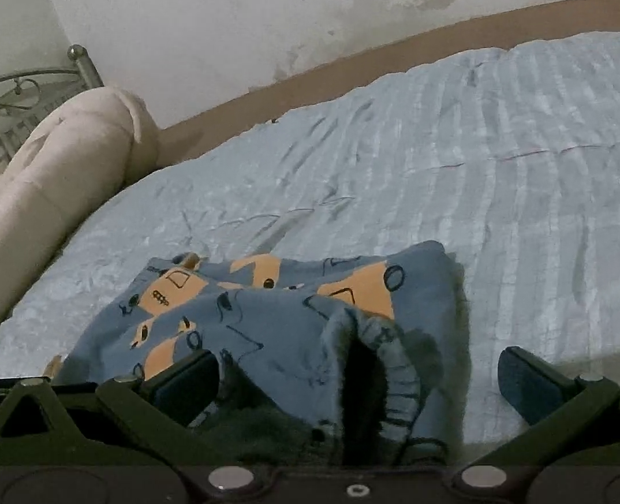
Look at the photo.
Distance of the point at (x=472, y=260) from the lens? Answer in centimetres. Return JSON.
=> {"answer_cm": 18.7}
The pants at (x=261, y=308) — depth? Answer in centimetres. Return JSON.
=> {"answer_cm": 16.8}
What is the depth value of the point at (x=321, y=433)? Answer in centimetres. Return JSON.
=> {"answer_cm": 11.2}
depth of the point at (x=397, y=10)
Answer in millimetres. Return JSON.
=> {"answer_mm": 1163}
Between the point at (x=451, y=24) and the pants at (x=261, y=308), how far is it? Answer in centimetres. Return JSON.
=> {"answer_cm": 126.0}
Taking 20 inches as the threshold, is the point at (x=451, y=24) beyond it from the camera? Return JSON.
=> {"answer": true}
